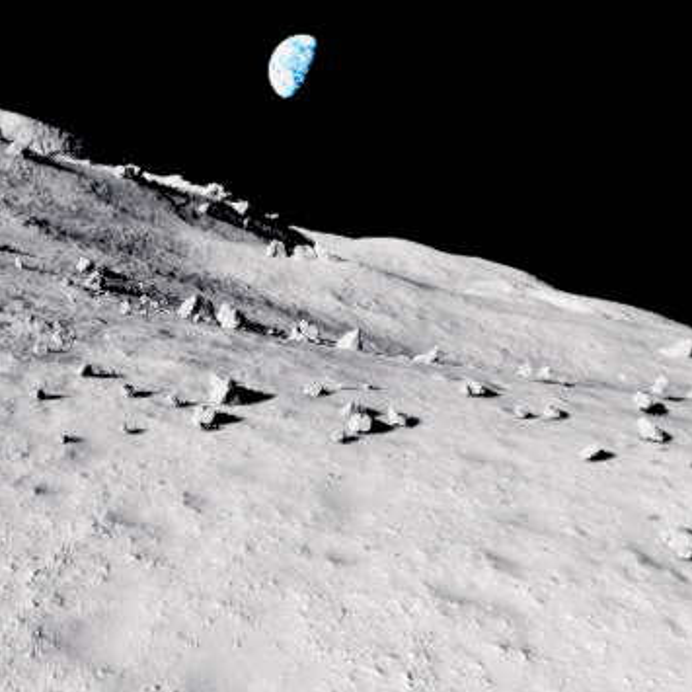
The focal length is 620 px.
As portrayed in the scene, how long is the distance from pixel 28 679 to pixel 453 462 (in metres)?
7.27

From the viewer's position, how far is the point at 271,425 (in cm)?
1154

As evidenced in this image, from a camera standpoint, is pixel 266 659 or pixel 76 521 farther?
pixel 76 521

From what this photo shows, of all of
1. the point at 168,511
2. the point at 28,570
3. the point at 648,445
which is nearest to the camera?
the point at 28,570

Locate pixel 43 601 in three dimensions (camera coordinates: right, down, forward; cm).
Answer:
(-314, 265, 596)

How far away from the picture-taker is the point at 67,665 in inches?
204

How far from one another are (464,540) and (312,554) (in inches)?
82.0

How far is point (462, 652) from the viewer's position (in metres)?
5.97

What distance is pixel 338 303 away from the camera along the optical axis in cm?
7542

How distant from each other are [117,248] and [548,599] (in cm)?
7262

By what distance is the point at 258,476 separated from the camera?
30.6 feet

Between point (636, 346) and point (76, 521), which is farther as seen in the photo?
point (636, 346)

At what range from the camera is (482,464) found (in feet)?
34.5

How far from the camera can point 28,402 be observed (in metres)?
11.4

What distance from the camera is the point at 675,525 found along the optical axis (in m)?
8.85

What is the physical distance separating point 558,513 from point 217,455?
533cm

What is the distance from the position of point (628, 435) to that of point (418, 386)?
481 cm

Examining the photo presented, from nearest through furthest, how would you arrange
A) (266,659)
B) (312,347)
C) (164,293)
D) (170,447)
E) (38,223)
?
(266,659) → (170,447) → (312,347) → (164,293) → (38,223)

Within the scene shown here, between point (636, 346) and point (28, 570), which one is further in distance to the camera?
point (636, 346)

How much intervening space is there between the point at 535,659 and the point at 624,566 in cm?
239

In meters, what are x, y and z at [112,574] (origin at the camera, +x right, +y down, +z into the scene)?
(-2.62, 2.56, 6.53)

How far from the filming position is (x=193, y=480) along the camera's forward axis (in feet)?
29.5

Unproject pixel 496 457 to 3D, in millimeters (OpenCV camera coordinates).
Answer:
(2600, 1991, 10869)
